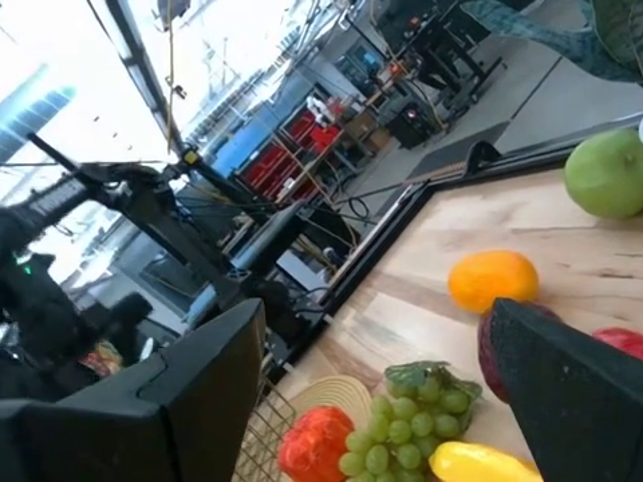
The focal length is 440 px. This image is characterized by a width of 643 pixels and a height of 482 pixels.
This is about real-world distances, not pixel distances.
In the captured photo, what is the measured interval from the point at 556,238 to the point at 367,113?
4.96 m

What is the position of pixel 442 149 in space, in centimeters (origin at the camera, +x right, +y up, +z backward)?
(128.6, 97.0, -456.1)

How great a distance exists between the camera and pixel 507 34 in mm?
298

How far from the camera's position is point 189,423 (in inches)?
2.60

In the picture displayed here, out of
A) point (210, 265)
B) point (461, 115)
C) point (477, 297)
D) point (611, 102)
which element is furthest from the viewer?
point (461, 115)

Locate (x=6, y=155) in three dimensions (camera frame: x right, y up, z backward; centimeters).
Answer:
(-238.7, 64.4, -337.5)

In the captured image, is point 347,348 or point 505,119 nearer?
point 347,348

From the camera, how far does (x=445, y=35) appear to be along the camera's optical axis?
178.64 inches

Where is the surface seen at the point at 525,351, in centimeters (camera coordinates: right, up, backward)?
(4.2, -2.3, -8.7)

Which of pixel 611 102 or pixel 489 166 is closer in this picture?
pixel 489 166

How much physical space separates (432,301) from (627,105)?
2.53m

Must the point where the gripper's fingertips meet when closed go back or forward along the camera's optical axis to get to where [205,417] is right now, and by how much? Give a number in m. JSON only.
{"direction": "back", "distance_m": 0.037}

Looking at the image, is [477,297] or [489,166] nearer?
[477,297]

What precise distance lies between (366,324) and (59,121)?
3.87m

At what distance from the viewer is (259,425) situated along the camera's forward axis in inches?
26.90

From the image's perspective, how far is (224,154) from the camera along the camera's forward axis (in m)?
4.85

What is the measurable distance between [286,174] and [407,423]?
15.705ft

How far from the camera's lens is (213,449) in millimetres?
76

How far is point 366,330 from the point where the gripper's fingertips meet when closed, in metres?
0.52

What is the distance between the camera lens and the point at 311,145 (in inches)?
199.90

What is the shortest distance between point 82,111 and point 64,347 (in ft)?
12.49

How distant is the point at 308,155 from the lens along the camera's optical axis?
5.07 meters

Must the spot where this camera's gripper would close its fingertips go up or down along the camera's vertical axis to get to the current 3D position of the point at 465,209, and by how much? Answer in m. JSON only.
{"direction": "up", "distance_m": 0.066}

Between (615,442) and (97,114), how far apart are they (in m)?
4.33

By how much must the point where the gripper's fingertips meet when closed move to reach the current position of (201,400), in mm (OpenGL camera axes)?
(-34, -6, 39)

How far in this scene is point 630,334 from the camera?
0.659ft

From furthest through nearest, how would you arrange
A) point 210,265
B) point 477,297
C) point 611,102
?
point 611,102
point 210,265
point 477,297
